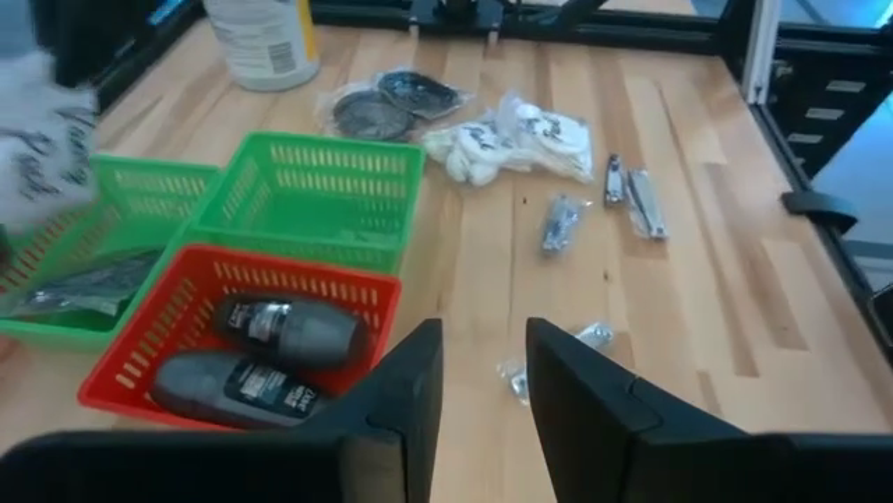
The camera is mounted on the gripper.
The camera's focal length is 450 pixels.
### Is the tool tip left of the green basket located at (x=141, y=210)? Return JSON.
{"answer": false}

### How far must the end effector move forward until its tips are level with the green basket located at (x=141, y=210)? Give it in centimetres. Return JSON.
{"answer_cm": 27.4}

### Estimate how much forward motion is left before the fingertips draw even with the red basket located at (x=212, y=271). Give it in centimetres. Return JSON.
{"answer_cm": 19.1}

